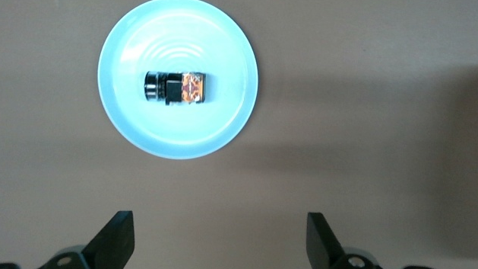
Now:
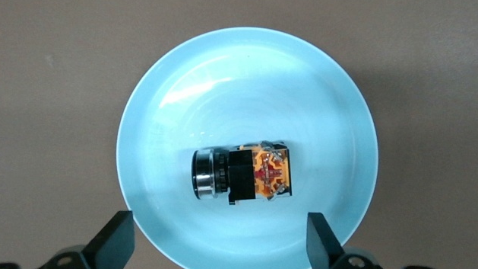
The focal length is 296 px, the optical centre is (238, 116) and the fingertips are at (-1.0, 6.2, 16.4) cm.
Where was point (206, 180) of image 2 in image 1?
[152, 89]
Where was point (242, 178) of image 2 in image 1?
[175, 89]
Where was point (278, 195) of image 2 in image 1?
[196, 102]
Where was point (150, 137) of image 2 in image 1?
[121, 61]
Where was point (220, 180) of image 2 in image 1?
[161, 89]
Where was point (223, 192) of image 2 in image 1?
[163, 97]
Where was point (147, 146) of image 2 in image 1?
[118, 67]
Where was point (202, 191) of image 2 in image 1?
[150, 95]
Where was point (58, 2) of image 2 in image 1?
out of view
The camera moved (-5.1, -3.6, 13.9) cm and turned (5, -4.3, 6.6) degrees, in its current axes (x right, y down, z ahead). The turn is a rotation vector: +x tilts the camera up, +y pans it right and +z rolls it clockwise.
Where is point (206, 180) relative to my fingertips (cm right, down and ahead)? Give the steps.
Match in image 1: (152, 89)
Lens distortion: small
Corrected for the turn = (152, 89) rotated by (-5, 4.3, -6.6) degrees = (175, 124)
Parallax in y = 124 - 180 = -56 px
Pixels from centre = 124 - 116 = 8 px
Depth = (focal length * move down - pixels from centre * move ahead) / parallax = (296 * (-3.6) - 8 * 13.9) / (-56) = (-1065.6 - 111.2) / (-56) = -1176.8 / (-56) = 21.0 cm
Right of the camera = (x - centre x) * depth / focal length = (206 - 238) * 21.0 / 296 = -2.3 cm
Down from the camera = (y - centre y) * depth / focal length = (180 - 116) * 21.0 / 296 = 4.5 cm
Offset = (right, down, depth) - fingertips = (-2.3, 4.5, 21.0) - (-1.0, 6.2, 16.4) = (-1.3, -1.7, 4.6) cm
Would closing now pinch that exact spot? no
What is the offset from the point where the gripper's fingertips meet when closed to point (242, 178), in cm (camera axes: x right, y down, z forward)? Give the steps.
Match in image 1: (175, 89)
Lens distortion: small
Corrected for the turn = (175, 89) rotated by (-5, 4.3, -6.6) degrees = (197, 121)
Parallax in y = 121 - 178 = -57 px
Pixels from centre = 121 - 116 = 5 px
Depth = (focal length * move down - pixels from centre * move ahead) / parallax = (296 * (-3.6) - 5 * 13.9) / (-57) = (-1065.6 - 69.5) / (-57) = -1135.1 / (-57) = 19.9 cm
Right of the camera = (x - centre x) * depth / focal length = (242 - 238) * 19.9 / 296 = 0.3 cm
Down from the camera = (y - centre y) * depth / focal length = (178 - 116) * 19.9 / 296 = 4.2 cm
Offset = (right, down, depth) - fingertips = (0.3, 4.2, 19.9) - (-1.0, 6.2, 16.4) = (1.3, -2.0, 3.5) cm
Would closing now pinch that exact spot? no
